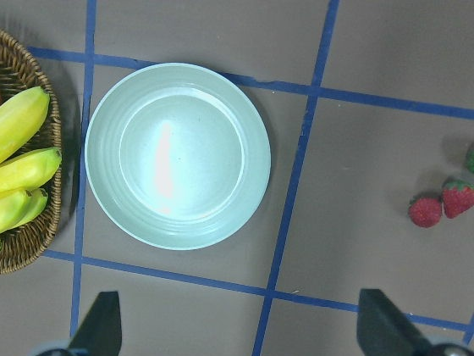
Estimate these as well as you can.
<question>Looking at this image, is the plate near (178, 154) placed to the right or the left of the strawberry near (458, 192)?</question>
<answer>Left</answer>
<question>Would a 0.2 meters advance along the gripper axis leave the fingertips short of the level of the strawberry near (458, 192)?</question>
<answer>Yes</answer>
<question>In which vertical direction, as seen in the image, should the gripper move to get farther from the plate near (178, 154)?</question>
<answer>Down</answer>
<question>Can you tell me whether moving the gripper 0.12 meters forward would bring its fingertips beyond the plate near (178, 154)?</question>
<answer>No</answer>
